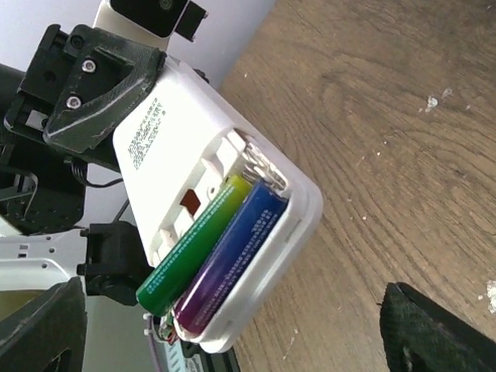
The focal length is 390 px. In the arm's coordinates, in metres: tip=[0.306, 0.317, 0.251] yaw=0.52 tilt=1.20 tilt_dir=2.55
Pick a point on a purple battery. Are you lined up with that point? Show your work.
Purple battery: pixel (232, 260)
Spot straight below the gripper: (248, 306)
Gap right in the picture ≈ 0.002 m
Gap up in the picture ≈ 0.009 m
Picture right, in the arm's axes = (cos(yaw), sin(yaw)) = (cos(0.52), sin(0.52)) = (0.868, 0.497)
Picture up, in the arm's axes = (-sin(yaw), cos(yaw)) = (-0.497, 0.868)
Move = gap right × picture right + gap up × picture up = 0.002 × (0.868, 0.497) + 0.009 × (-0.497, 0.868) = (-0.003, 0.009) m
Goal = tip + move = (0.306, 0.317) + (-0.003, 0.009) = (0.303, 0.326) m
Length of the move = √((-0.003)² + 0.009²) = 0.009 m
Lined up (within 0.02 m)? 0.009 < 0.02, so yes
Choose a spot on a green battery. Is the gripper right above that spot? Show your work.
Green battery: pixel (196, 242)
Spot straight below the gripper: (248, 306)
Gap right in the picture ≈ -0.009 m
Gap up in the picture ≈ 0.015 m
Picture right, in the arm's axes = (cos(yaw), sin(yaw)) = (cos(0.52), sin(0.52)) = (0.868, 0.497)
Picture up, in the arm's axes = (-sin(yaw), cos(yaw)) = (-0.497, 0.868)
Move = gap right × picture right + gap up × picture up = -0.009 × (0.868, 0.497) + 0.015 × (-0.497, 0.868) = (-0.015, 0.009) m
Goal = tip + move = (0.306, 0.317) + (-0.015, 0.009) = (0.291, 0.326) m
Length of the move = √((-0.015)² + 0.009²) = 0.017 m
Lined up (within 0.02 m)? 0.017 < 0.02, so yes
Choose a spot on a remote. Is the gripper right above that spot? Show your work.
Remote: pixel (173, 140)
Spot straight below the gripper: (248, 306)
Gap right in the picture ≈ -0.024 m
Gap up in the picture ≈ 0.055 m
Picture right, in the arm's axes = (cos(yaw), sin(yaw)) = (cos(0.52), sin(0.52)) = (0.868, 0.497)
Picture up, in the arm's axes = (-sin(yaw), cos(yaw)) = (-0.497, 0.868)
Move = gap right × picture right + gap up × picture up = -0.024 × (0.868, 0.497) + 0.055 × (-0.497, 0.868) = (-0.048, 0.036) m
Goal = tip + move = (0.306, 0.317) + (-0.048, 0.036) = (0.258, 0.353) m
Length of the move = √((-0.048)² + 0.036²) = 0.060 m
Lined up (within 0.02 m)? 0.060 ≥ 0.02, so no
